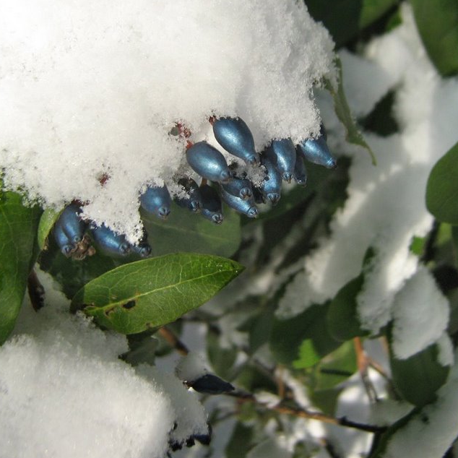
For this image, determine the depth of the metallic blue drupe at (235,138). Use a full sentence.
Answer:
The distance from the camera to the metallic blue drupe at (235,138) is 15.3 centimetres.
Measure the berry cluster at (205,193) to the metallic blue drupe at (235,138), straight line. Use a full sentence.
Answer:
A string stretched from the berry cluster at (205,193) to the metallic blue drupe at (235,138) would measure 1.8 centimetres.
Need to know how long the berry cluster is before moving on. Use a full sentence.
Answer:
At its longest, the berry cluster measures roughly 5.0 centimetres.
